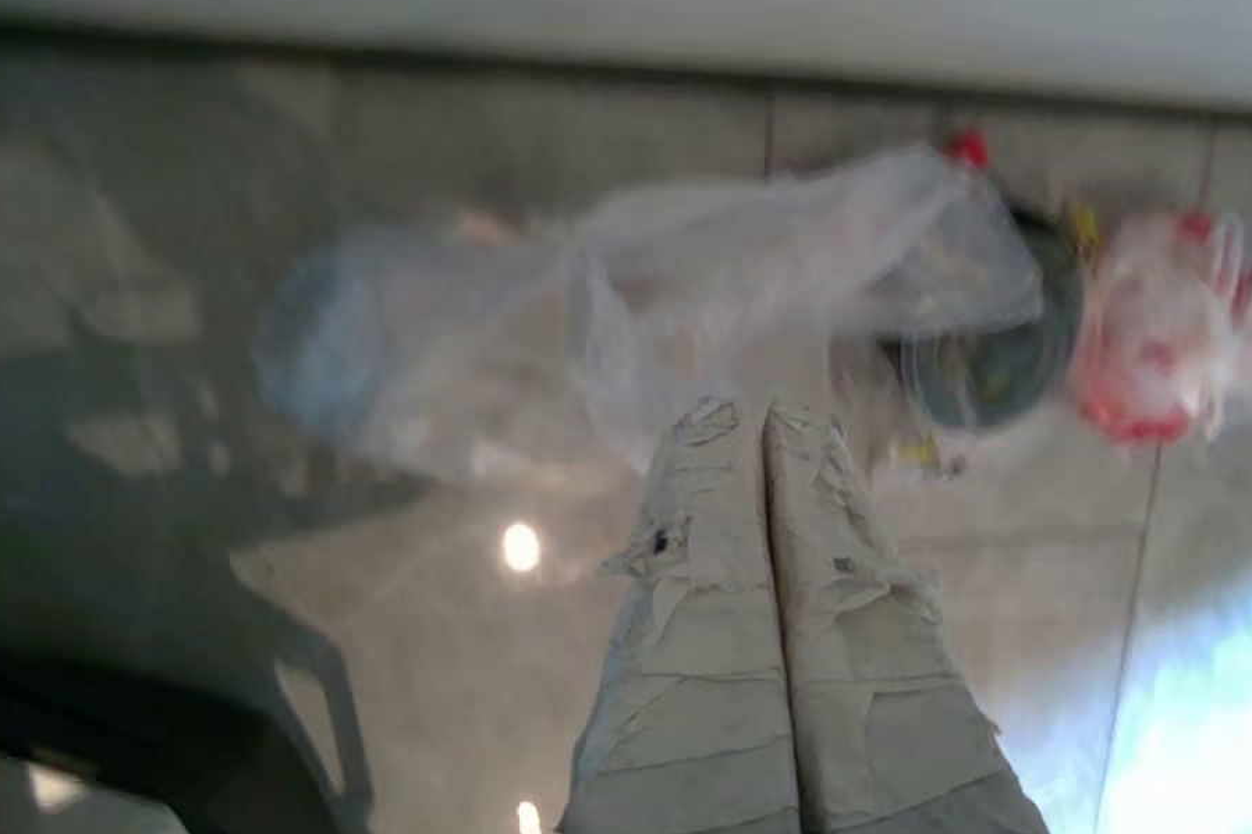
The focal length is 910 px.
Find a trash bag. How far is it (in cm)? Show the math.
Location: (1185, 359)
Edges: (1187, 213), (1187, 433)
Size in the image = 433 − 213 = 220 px
True size ≈ 17.8 cm
Depth = focal length × true size ÷ size in the image = 910 × 17.8 ÷ 220 = 73.6 cm
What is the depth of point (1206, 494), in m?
0.87
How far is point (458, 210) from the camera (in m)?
0.63
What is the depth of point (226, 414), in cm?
61.9
